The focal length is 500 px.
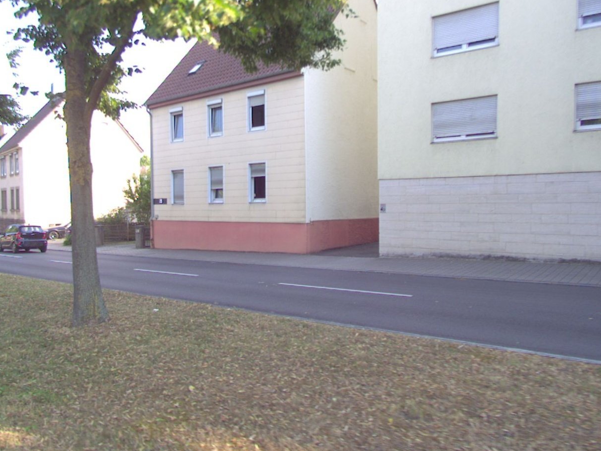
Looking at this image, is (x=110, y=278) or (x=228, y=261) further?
(x=228, y=261)

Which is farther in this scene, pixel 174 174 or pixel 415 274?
pixel 174 174

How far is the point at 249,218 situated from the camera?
2054 cm

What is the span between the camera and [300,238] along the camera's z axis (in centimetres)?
1902

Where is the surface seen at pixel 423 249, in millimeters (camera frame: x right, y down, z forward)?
(3936, 741, 16602)

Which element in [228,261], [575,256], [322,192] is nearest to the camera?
[575,256]

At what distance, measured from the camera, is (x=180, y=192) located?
23.1 m

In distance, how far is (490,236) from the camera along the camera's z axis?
50.9ft

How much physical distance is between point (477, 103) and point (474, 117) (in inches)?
16.0

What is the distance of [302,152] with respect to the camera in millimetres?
18903

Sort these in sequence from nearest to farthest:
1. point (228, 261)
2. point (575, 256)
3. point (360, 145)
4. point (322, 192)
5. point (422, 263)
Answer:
point (575, 256), point (422, 263), point (228, 261), point (322, 192), point (360, 145)

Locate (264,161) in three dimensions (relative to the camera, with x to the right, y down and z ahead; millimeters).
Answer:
(-1452, -2525, 19955)

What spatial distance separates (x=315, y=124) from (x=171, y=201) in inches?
326

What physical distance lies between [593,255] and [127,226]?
77.9 feet

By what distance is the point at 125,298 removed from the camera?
8577 mm

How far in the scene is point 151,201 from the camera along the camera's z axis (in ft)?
78.7

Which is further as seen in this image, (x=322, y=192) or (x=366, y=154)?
(x=366, y=154)

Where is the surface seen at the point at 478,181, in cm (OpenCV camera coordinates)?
(531, -128, 1560)

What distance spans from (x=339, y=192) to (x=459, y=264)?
22.6ft

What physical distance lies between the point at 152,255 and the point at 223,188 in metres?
4.53

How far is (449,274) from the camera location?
13.4 m

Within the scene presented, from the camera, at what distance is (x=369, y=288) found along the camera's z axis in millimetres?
10896

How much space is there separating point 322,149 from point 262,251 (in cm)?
464
